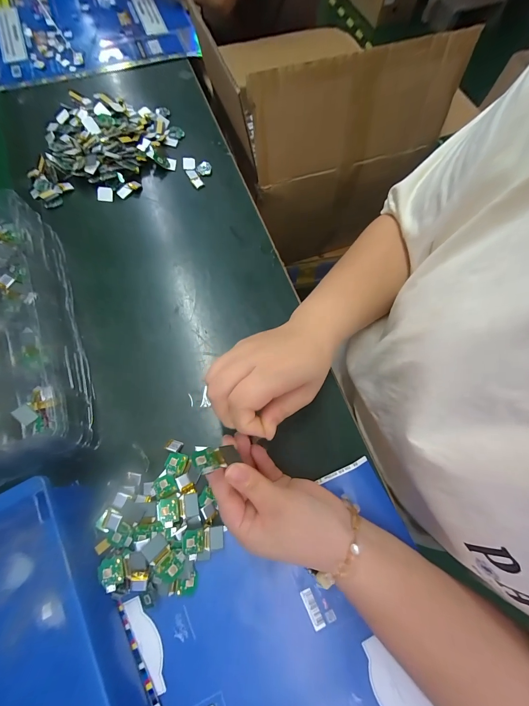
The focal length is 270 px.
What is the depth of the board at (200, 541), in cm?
26.1
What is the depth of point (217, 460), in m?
0.22
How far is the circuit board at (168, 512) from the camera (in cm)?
26.6
